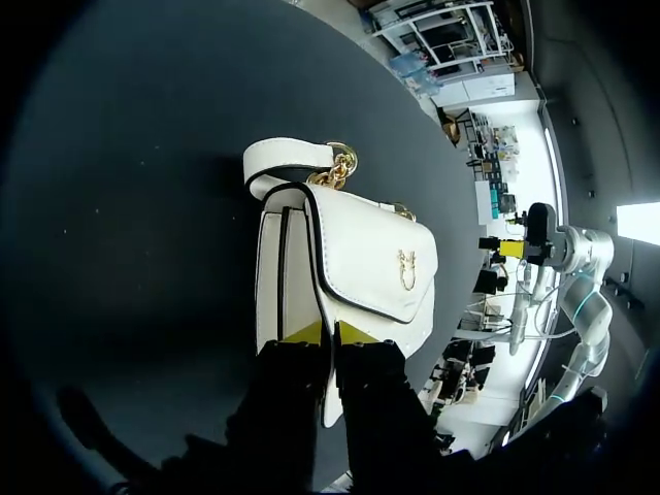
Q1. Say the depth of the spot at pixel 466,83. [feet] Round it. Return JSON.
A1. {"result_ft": 8}

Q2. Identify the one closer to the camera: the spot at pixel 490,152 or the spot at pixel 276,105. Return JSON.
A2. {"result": "spot at pixel 276,105"}

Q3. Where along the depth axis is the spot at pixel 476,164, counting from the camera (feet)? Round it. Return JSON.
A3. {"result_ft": 13}

